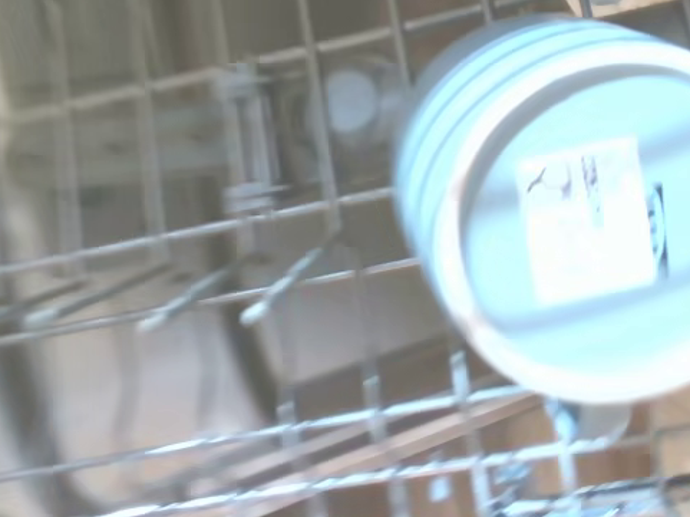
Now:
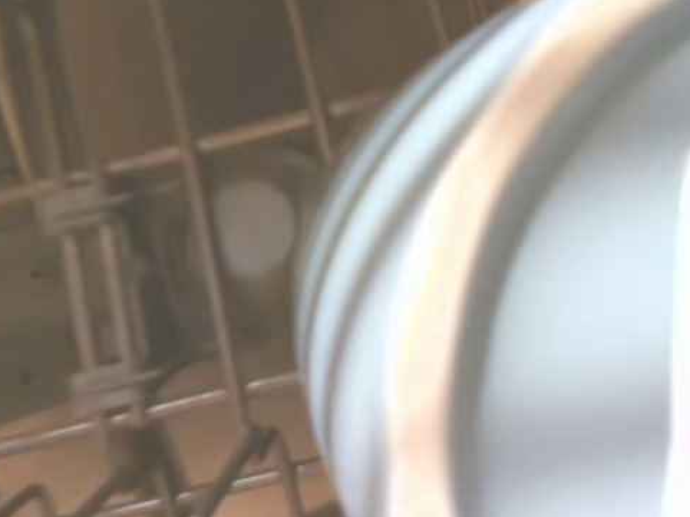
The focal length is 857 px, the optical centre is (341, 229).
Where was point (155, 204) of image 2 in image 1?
[286, 85]
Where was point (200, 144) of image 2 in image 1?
[318, 46]
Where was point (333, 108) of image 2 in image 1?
[406, 25]
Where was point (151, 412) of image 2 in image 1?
[278, 214]
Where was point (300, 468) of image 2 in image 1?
[368, 267]
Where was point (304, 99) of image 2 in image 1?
[388, 19]
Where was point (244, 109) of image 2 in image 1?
[347, 26]
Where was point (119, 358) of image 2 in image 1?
[260, 179]
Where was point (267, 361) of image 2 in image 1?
[352, 191]
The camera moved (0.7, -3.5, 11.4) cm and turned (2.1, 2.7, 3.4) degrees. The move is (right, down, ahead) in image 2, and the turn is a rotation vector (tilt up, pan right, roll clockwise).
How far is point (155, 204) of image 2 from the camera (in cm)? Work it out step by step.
Match in image 1: (286, 85)
Lens distortion: small
Corrected for the turn = (286, 85) rotated by (-2.1, -2.7, -3.4) degrees = (238, 121)
Parallax in x = 238 − 155 = 83 px
Pixels from centre = 238 − 341 = -103 px
Depth = (focal length × move right − pixels from centre × move ahead) ÷ parallax = (857 × 0.7 − (-103) × 11.4) ÷ 83 = (599.9 − (-1174.2)) ÷ 83 = 1774.1 ÷ 83 = 21.4 cm
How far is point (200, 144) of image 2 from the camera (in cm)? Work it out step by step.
Match in image 1: (318, 46)
Lens distortion: small
Corrected for the turn = (318, 46) rotated by (-2.1, -2.7, -3.4) degrees = (268, 81)
Parallax in x = 268 − 200 = 68 px
Pixels from centre = 268 − 341 = -73 px
Depth = (focal length × move right − pixels from centre × move ahead) ÷ parallax = (857 × 0.7 − (-73) × 11.4) ÷ 68 = (599.9 − (-832.2)) ÷ 68 = 1432.1 ÷ 68 = 21.1 cm
